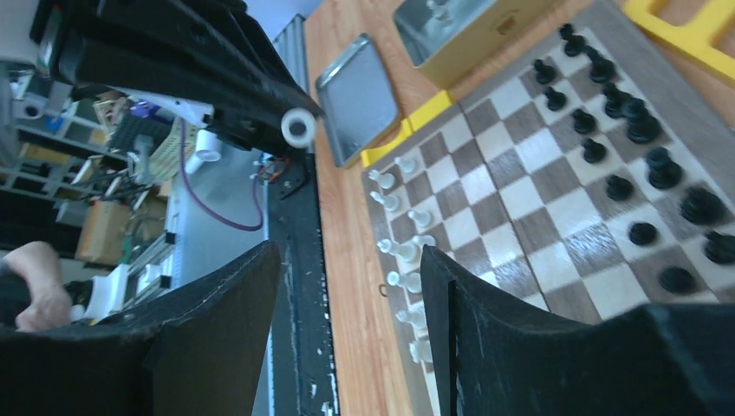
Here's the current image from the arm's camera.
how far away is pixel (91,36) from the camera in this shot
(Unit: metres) 0.157 metres.
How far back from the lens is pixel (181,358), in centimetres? 7.0 centimetres.
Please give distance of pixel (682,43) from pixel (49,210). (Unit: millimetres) 5172 millimetres.
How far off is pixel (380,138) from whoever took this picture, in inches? 18.7 inches.
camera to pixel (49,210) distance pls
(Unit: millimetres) 3965 millimetres.
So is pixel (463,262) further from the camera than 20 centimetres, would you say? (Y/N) Y.
